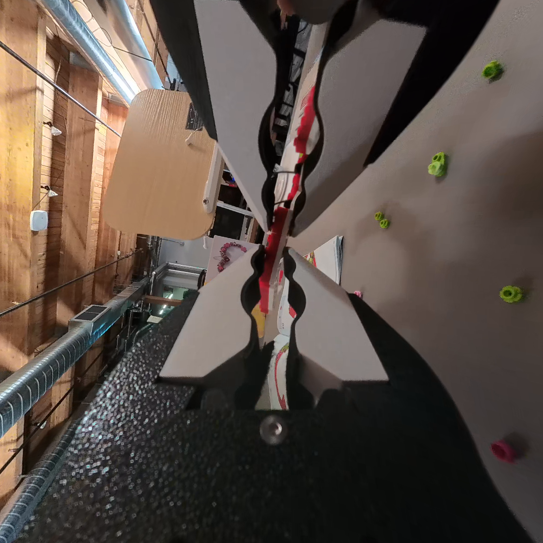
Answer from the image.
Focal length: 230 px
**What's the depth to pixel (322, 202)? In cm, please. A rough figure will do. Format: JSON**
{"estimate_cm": 11}

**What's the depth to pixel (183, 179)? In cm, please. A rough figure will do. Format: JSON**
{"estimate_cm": 49}

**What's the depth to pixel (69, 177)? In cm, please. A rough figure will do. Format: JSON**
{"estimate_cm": 372}

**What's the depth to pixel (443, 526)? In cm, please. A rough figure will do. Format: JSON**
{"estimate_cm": 4}

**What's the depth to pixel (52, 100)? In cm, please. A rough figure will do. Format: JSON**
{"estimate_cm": 317}

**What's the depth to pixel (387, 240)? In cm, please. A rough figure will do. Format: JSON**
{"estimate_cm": 19}

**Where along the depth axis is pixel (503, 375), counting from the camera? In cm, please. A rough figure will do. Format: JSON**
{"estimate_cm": 10}

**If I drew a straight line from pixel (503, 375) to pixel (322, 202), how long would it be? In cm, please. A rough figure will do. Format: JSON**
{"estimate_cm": 11}

